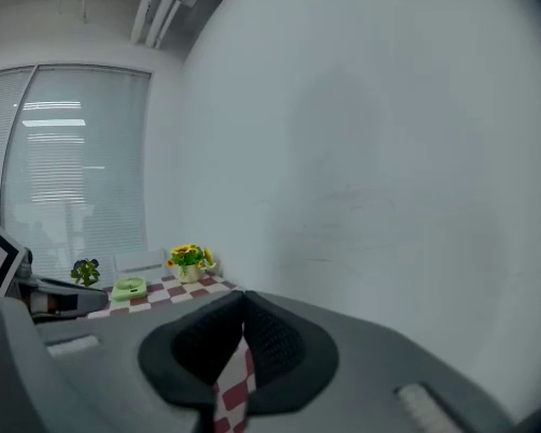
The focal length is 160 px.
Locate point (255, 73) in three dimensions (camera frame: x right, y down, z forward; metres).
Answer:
(-0.036, -0.496, 0.452)

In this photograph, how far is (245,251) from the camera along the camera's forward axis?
1.804 feet

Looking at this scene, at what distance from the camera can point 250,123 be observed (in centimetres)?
49.2

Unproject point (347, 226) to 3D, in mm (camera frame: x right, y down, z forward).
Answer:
(157, 20, 321)

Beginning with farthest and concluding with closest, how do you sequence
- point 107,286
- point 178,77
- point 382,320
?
point 178,77, point 107,286, point 382,320

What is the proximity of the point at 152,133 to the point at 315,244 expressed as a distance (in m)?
1.306

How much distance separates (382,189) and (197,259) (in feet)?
2.169

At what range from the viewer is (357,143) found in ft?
0.959

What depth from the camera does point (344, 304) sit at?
12.77 inches

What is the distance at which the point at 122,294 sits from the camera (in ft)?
1.276

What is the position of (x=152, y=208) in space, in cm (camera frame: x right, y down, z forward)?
(-81.2, -4.9, 94.3)

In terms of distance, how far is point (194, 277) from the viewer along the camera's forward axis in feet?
2.002

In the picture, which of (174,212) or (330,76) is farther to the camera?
(174,212)

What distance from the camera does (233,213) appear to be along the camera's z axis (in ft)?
1.907

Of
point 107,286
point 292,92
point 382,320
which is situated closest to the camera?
point 382,320

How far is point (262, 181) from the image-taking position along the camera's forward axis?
1.550 feet

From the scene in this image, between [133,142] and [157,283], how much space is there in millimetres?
1000

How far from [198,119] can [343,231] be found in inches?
35.57

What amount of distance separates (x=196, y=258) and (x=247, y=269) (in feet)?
0.804

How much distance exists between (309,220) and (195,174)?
0.691m

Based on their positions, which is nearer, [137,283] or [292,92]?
[292,92]

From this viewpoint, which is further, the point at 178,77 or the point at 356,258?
the point at 178,77

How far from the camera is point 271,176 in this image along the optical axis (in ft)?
1.471
